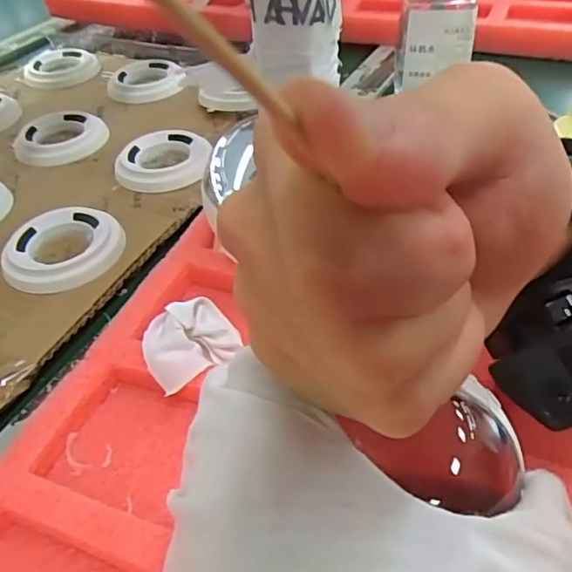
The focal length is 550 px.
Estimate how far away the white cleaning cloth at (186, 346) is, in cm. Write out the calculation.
Opposite edges: (147, 368), (226, 317)
Actual size ≈ 4.2 cm
Size in the image = √((226 - 147)² + (368 - 317)²) = 94 px
Depth = focal length × actual size / size in the image = 550 × 4.2 / 94 = 24.6 cm
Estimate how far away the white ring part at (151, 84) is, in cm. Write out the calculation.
Opposite edges: (107, 84), (185, 84)
Actual size ≈ 7.1 cm
Size in the image = 185 - 107 = 78 px
Depth = focal length × actual size / size in the image = 550 × 7.1 / 78 = 50.1 cm
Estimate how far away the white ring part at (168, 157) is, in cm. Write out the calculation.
Opposite edges: (114, 166), (209, 157)
Actual size ≈ 6.9 cm
Size in the image = √((209 - 114)² + (166 - 157)²) = 95 px
Depth = focal length × actual size / size in the image = 550 × 6.9 / 95 = 39.9 cm
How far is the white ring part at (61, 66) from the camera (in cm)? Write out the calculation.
Opposite edges: (23, 74), (100, 65)
Actual size ≈ 7.6 cm
Size in the image = √((100 - 23)² + (74 - 65)²) = 78 px
Depth = focal length × actual size / size in the image = 550 × 7.6 / 78 = 53.6 cm
